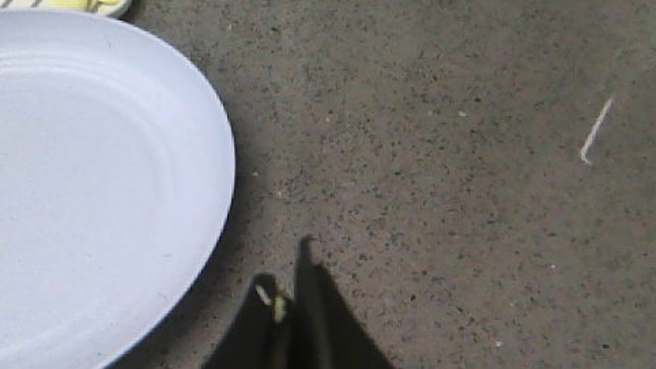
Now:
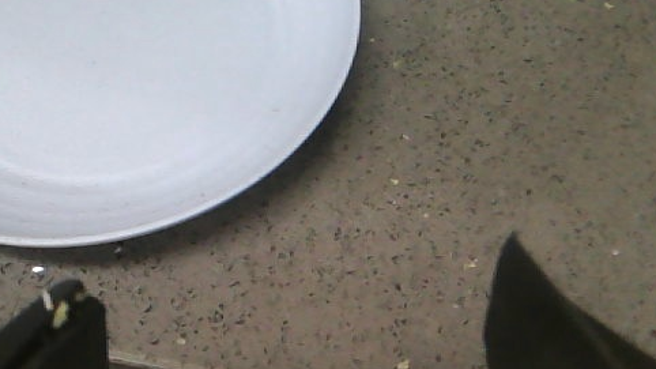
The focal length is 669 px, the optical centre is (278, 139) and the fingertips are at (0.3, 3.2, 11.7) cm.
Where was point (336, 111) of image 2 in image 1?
[227, 247]
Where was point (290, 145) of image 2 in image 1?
[179, 291]
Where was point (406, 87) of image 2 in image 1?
[290, 214]
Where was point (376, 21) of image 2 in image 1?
[257, 155]
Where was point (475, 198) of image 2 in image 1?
[365, 311]
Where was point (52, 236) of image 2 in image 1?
out of view
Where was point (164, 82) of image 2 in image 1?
[56, 245]
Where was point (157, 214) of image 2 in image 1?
out of view
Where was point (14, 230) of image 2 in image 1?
out of view
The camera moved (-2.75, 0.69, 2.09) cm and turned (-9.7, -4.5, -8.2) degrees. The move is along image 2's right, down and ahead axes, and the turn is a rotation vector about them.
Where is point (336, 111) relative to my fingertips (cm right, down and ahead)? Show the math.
Same point in image 1: (227, 247)
Lens distortion: small
Without the rotation = (227, 247) rotated by (9.7, 4.5, 8.2) degrees = (273, 128)
Parallax in x = 273 - 336 = -63 px
Pixels from centre = 273 - 278 = -5 px
Depth = (focal length × move right - pixels from centre × move ahead) / parallax = (669 × (-2.75) - (-5) × 2.09) / (-63) = (-1839.75 - (-10.45)) / (-63) = -1829.3 / (-63) = 29.0 cm
Right of the camera = (x - centre x) × depth / focal length = (336 - 278) × 29.0 / 669 = 2.5 cm
Down from the camera = (y - centre y) × depth / focal length = (111 - 139) × 29.0 / 669 = -1.2 cm
Offset = (right, down, depth) - fingertips = (2.5, -1.2, 29.0) - (0.3, 3.2, 11.7) = (2.2, -4.4, 17.3) cm
Between the fingers? no
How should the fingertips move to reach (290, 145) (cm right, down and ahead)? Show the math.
Same point in image 1: (179, 291)
Lens distortion: small
Without the rotation = (179, 291) rotated by (9.7, 4.5, 8.2) degrees = (222, 163)
Parallax in x = 222 - 290 = -68 px
Pixels from centre = 222 - 278 = -56 px
Depth = (focal length × move right - pixels from centre × move ahead) / parallax = (669 × (-2.75) - (-56) × 2.09) / (-68) = (-1839.75 - (-117.04)) / (-68) = -1722.71 / (-68) = 25.3 cm
Right of the camera = (x - centre x) × depth / focal length = (290 - 278) × 25.3 / 669 = 0.5 cm
Down from the camera = (y - centre y) × depth / focal length = (145 - 139) × 25.3 / 669 = 0.2 cm
Offset = (right, down, depth) - fingertips = (0.5, 0.2, 25.3) - (0.3, 3.2, 11.7) = (0.2, -3.0, 13.6) cm
Between the fingers? no
